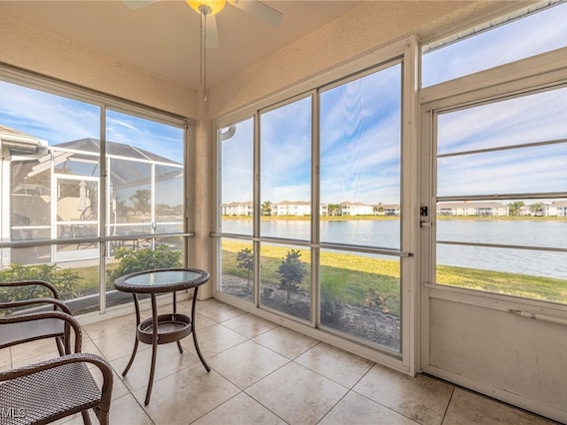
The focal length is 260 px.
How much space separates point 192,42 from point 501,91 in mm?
2761

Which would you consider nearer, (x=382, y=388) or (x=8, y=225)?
(x=382, y=388)

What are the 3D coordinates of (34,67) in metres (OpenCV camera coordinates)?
(-2.41, -1.40, 2.45)

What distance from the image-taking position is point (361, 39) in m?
2.22

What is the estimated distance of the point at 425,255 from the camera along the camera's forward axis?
2074mm

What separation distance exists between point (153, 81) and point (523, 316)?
4.29 m

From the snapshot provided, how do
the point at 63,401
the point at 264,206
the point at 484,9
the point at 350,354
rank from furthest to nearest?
the point at 264,206
the point at 350,354
the point at 484,9
the point at 63,401

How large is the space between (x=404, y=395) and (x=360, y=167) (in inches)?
70.2

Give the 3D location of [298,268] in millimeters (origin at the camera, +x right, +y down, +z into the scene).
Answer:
(168, 623, 2871)

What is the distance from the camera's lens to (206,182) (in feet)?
12.2

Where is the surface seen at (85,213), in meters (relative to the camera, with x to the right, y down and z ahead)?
(-2.26, 0.02, 2.90)

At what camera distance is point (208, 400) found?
172 cm

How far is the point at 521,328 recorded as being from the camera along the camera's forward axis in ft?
5.66

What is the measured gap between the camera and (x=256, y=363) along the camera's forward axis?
84.3 inches

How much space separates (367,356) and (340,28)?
2.89 meters

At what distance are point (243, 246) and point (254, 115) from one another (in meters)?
1.71

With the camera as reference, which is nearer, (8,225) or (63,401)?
(63,401)

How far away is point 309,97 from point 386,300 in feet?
6.95

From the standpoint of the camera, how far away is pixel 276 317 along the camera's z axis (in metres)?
2.95

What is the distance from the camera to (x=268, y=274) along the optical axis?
3173 mm

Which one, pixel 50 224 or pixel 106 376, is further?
pixel 50 224

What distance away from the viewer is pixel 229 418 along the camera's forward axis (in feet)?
5.16

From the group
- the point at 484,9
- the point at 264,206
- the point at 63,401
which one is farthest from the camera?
the point at 264,206
